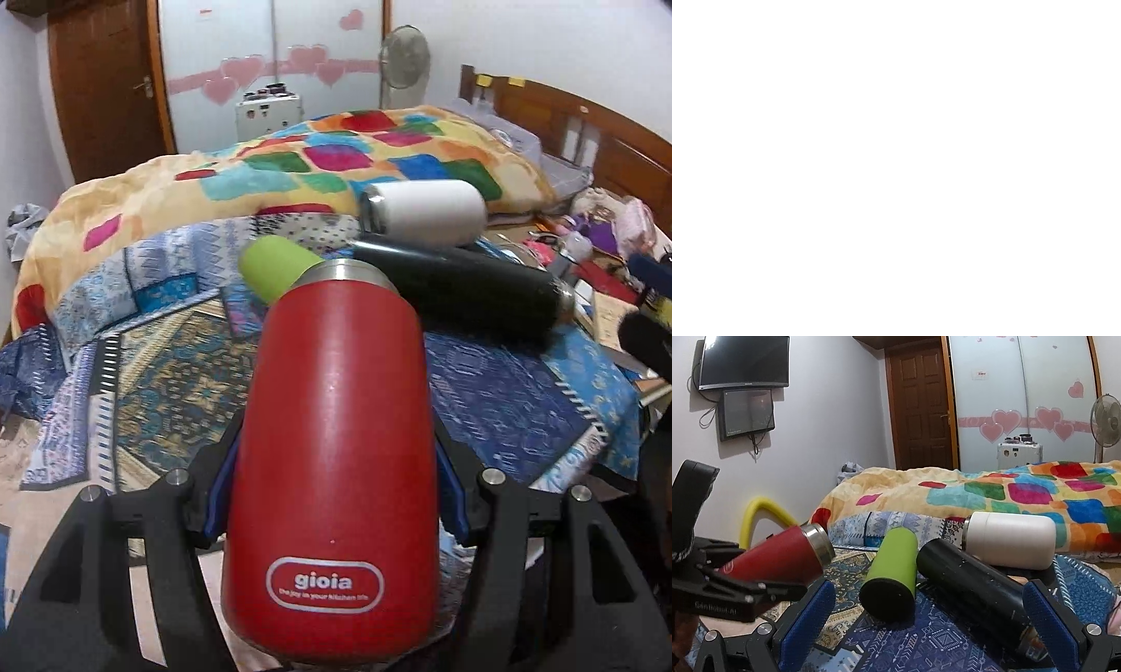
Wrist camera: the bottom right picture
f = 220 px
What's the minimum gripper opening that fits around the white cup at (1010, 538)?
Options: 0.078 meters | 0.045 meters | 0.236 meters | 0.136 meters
0.078 meters
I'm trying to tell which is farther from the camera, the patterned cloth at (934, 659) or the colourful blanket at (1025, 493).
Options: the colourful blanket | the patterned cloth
the colourful blanket
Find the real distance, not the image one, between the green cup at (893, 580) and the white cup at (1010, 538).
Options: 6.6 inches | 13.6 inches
6.6 inches
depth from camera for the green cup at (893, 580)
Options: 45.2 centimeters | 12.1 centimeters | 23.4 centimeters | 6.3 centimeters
23.4 centimeters
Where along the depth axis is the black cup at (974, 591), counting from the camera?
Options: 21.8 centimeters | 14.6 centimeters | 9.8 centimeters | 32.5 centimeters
21.8 centimeters
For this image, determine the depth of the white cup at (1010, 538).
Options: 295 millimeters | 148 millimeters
295 millimeters
